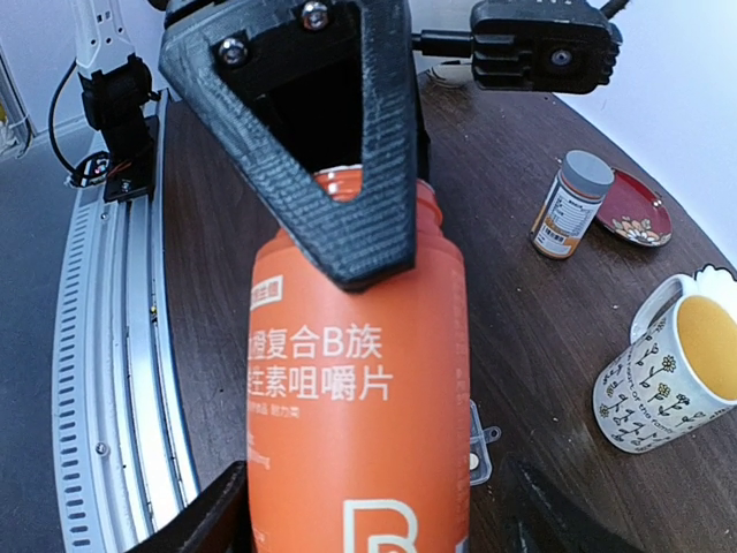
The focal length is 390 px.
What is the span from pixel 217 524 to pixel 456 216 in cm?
39.0

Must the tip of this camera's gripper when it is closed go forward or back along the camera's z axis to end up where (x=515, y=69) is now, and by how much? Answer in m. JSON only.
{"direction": "forward", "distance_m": 0.028}

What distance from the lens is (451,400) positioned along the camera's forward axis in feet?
0.242

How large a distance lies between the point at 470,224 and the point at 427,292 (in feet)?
1.154

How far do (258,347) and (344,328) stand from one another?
0.86 inches

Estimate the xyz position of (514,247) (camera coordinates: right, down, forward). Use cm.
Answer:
(14.7, -2.8, 39.3)

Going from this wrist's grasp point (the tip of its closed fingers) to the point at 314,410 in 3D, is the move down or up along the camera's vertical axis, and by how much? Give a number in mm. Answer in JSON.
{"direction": "up", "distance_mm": 29}

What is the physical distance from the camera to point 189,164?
1.498 ft

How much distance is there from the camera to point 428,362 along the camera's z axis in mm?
72

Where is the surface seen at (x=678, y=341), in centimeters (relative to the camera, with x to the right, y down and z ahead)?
(19.0, 4.2, 19.0)

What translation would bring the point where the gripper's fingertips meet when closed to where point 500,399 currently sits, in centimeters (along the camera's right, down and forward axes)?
(9.9, 4.5, 19.9)

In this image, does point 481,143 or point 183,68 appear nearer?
point 183,68

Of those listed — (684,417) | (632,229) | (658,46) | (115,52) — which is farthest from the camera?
(658,46)

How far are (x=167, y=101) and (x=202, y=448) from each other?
0.581 meters

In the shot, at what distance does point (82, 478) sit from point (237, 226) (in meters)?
0.287

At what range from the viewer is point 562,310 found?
0.347m

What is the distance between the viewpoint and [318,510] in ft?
0.206

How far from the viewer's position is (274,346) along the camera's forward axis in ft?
0.246

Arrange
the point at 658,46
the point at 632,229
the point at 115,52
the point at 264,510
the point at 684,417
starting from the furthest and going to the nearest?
the point at 658,46, the point at 632,229, the point at 115,52, the point at 684,417, the point at 264,510

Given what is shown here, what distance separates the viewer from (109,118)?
1.211 ft

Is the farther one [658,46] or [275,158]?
[658,46]

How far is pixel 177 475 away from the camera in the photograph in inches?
9.39

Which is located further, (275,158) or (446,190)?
(446,190)

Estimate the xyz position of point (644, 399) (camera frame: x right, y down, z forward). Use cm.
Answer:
(18.8, 8.7, 21.7)

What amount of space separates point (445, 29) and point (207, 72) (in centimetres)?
8.4

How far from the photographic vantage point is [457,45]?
0.116 m

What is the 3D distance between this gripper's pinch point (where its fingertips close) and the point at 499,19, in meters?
0.141
